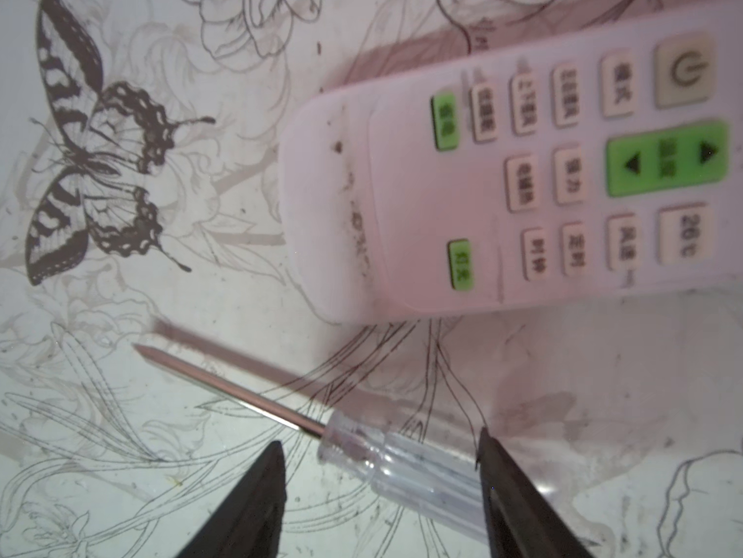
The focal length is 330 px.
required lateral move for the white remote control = Right
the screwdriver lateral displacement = Right 11 millimetres
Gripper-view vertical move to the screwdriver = Down
